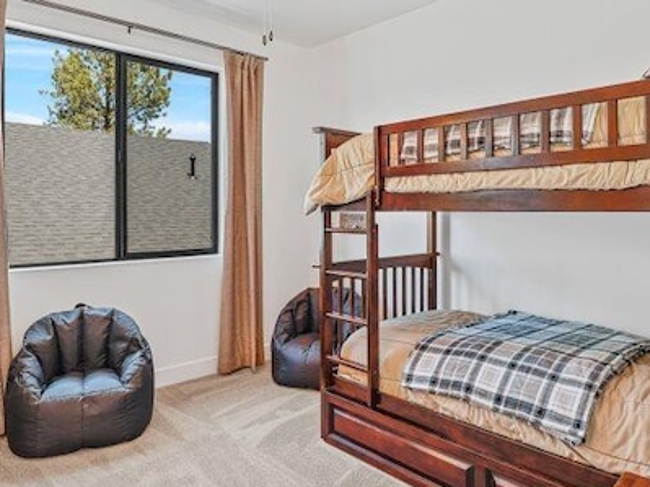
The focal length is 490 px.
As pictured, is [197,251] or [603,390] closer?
[603,390]

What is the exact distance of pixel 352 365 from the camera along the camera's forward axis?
8.92 feet

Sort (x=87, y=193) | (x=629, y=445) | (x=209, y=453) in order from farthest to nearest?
(x=87, y=193), (x=209, y=453), (x=629, y=445)

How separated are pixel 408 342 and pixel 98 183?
243 cm

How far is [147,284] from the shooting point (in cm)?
373

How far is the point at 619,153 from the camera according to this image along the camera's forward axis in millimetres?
1692

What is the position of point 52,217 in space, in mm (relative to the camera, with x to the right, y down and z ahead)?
(-1811, -181, 3344)

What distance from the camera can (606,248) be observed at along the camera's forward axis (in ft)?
9.27

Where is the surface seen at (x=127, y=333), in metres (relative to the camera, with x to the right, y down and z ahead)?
(-1.27, 0.57, 3.25)

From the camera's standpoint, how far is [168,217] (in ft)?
12.7

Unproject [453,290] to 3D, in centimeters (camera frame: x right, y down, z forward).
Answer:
(94, 34, 357)

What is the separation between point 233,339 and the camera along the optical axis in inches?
159

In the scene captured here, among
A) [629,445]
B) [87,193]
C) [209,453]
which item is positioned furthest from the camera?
[87,193]

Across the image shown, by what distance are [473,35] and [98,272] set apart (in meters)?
3.13

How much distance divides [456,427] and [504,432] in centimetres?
23

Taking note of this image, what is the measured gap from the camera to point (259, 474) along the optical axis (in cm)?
254

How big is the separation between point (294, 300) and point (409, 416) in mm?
1775

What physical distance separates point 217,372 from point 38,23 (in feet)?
9.11

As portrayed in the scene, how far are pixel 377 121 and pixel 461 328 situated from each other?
2064 millimetres

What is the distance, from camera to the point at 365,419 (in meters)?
2.64

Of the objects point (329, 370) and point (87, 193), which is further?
point (87, 193)

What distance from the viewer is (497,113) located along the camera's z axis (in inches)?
80.1

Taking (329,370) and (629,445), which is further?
(329,370)
